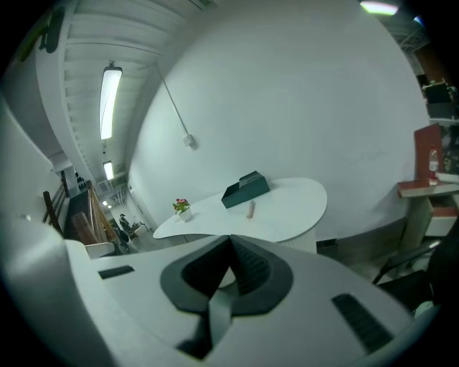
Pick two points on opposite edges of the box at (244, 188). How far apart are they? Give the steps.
Actual span ~ 24.4 cm
Edge pixels: (221, 199), (265, 179)
Span in the image = sqrt((265 - 221)**2 + (199 - 179)**2) = 48 px
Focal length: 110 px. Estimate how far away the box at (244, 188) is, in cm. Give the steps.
Distance = focal length * actual span / span in the image = 110 * 24.4 / 48 = 55.9 cm
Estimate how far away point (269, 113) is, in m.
0.576
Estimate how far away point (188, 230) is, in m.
0.521
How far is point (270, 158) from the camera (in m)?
0.681
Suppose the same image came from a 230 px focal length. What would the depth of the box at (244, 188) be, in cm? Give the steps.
Distance = focal length * actual span / span in the image = 230 * 24.4 / 48 = 116.9 cm
